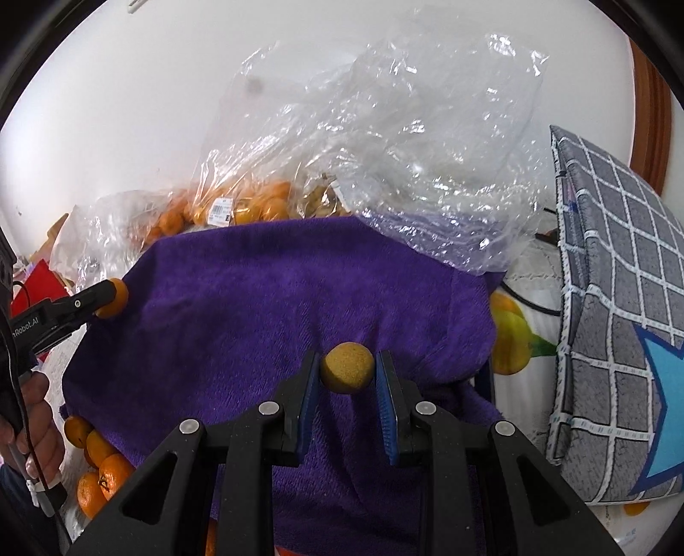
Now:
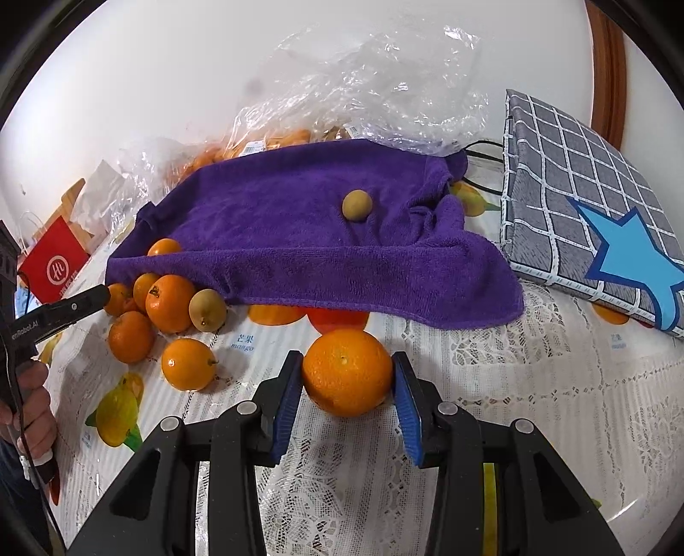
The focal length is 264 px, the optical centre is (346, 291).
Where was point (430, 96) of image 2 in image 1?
[459, 145]
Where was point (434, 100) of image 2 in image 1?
[466, 153]
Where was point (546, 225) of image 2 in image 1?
[609, 409]
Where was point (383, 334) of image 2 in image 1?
out of view
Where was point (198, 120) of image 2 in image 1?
[169, 160]
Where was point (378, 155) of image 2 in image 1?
[379, 249]
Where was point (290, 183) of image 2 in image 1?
[256, 284]
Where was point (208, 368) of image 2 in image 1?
out of view
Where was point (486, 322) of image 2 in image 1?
out of view
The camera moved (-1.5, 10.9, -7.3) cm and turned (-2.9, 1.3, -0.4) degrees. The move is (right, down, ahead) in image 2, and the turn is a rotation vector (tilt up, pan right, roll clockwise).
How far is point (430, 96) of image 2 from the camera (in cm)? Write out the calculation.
Same point in image 1: (459, 145)
Lens distortion: too large to triangulate
Depth ≈ 23.1 cm
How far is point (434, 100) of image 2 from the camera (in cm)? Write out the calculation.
Same point in image 1: (466, 153)
Lens distortion: too large to triangulate
Depth ≈ 23.1 cm
